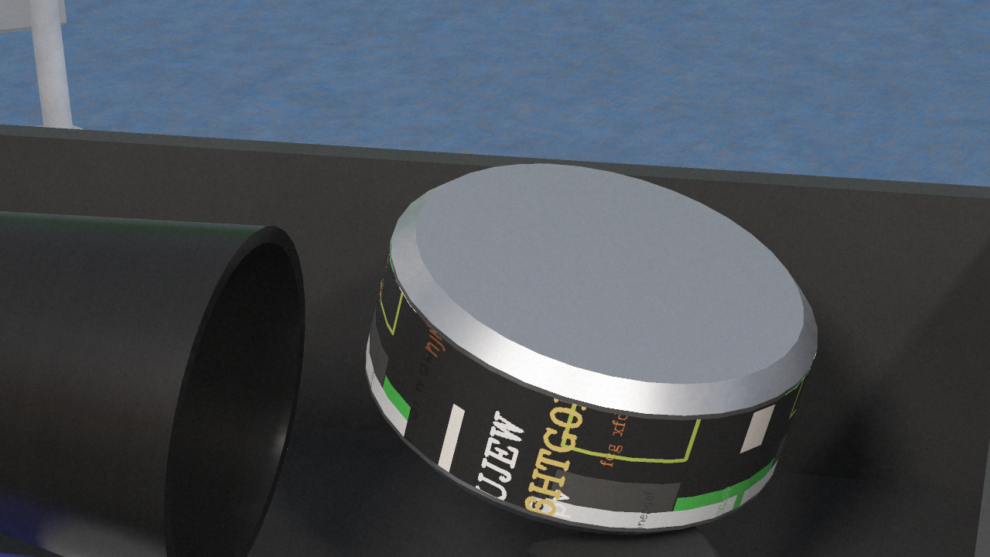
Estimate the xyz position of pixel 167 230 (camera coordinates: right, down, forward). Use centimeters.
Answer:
(-5.8, -0.9, 37.4)

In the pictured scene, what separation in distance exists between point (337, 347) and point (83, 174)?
0.075 meters

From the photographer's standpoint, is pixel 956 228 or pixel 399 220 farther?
pixel 956 228

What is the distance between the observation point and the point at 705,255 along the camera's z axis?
1.377ft

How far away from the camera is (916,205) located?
463mm

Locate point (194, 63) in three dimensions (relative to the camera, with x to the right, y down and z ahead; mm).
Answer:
(-540, -386, 3803)

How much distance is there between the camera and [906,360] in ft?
1.568

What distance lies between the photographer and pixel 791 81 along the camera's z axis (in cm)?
359.5

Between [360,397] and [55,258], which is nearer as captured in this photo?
[55,258]

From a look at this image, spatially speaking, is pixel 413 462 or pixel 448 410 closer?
pixel 448 410

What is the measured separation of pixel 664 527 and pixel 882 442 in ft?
0.367

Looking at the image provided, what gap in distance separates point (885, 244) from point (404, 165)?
0.112 meters

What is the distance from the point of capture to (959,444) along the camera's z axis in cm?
48.3

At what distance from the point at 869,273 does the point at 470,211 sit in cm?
10.6

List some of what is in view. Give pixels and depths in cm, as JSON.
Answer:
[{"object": "can", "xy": [588, 348], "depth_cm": 38.1}]

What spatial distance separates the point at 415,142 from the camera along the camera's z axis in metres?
3.375

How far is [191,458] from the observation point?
41.2 cm

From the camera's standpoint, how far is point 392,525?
0.481 metres
